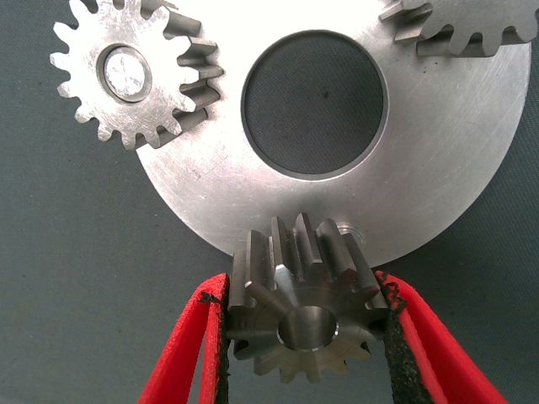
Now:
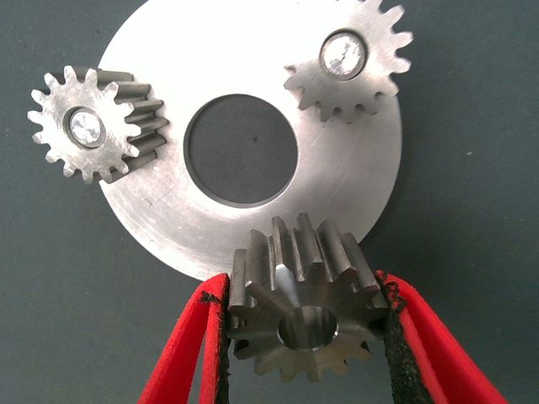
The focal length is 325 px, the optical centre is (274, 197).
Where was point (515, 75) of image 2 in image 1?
out of view
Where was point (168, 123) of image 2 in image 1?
[223, 72]
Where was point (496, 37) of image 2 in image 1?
out of view
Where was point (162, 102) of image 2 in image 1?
[215, 45]
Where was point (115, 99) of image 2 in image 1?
[164, 32]
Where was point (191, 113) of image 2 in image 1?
[252, 60]
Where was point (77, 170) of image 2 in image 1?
[115, 132]
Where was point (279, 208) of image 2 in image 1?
[355, 181]
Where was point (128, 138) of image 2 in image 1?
[181, 87]
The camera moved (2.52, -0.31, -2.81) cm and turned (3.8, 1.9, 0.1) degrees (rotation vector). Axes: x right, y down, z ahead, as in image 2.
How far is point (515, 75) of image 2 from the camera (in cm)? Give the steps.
Match in image 1: out of view, so can't triangulate
Depth by eye ≈ 13.5 cm
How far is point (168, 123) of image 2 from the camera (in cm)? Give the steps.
Match in image 1: (223, 72)
Lens distortion: small
With the camera's turn undone = (223, 72) rotated by (-3.8, -1.9, -0.1) degrees = (213, 96)
Disparity in x = 213 - 168 = 45 px
Pixels from centre = 213 - 274 = -61 px
Depth = (focal length · move right - pixels from centre · move ahead) / disparity = (325 · 2.52 - (-61) · (-2.81)) / 45 = (819 - 171.41) / 45 = 647.59 / 45 = 14.4 cm
